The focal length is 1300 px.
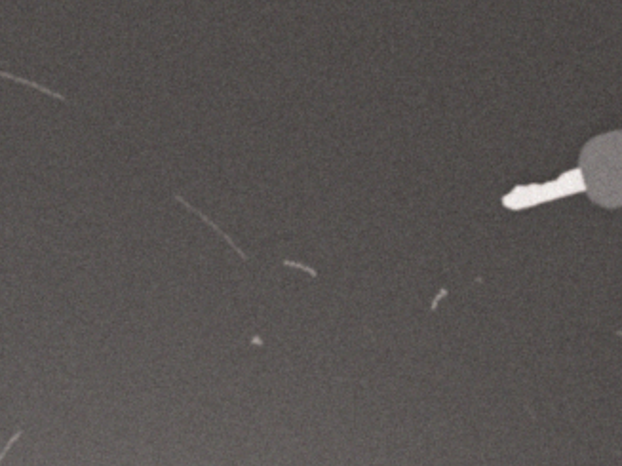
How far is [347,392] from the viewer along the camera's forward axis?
40.5 cm

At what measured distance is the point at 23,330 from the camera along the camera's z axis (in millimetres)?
412

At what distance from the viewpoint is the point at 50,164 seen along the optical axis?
416mm

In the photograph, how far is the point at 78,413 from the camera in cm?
40.9
